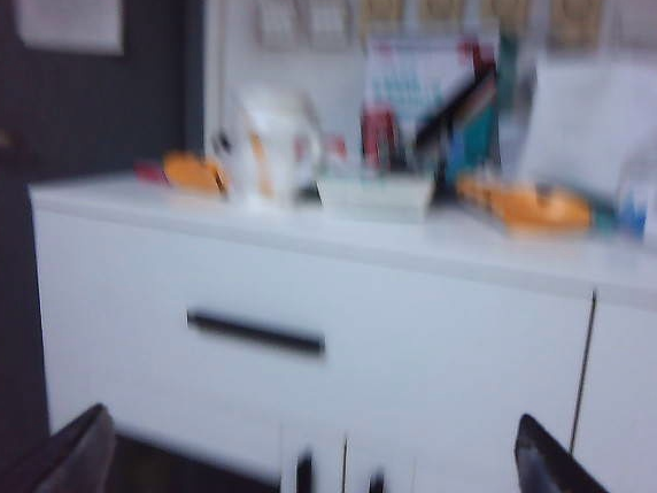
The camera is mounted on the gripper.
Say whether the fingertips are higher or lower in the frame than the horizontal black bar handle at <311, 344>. Lower.
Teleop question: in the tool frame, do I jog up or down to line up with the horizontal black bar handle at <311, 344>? Down.
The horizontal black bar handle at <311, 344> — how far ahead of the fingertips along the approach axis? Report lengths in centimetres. 29.3cm forward.
